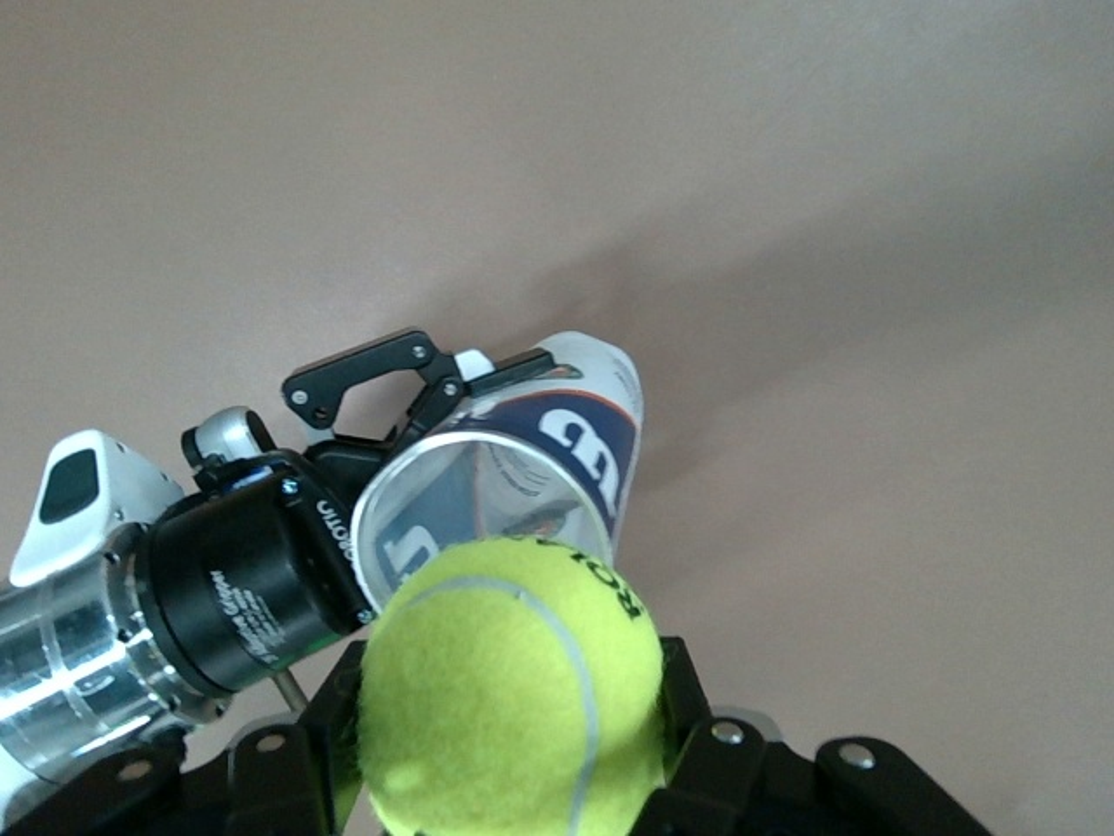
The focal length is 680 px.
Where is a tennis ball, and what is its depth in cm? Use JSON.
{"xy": [512, 718], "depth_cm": 12.0}
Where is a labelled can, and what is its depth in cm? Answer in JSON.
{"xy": [535, 457], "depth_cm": 19.7}
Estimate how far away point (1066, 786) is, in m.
0.440
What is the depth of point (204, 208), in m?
0.417
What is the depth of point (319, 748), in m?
0.117
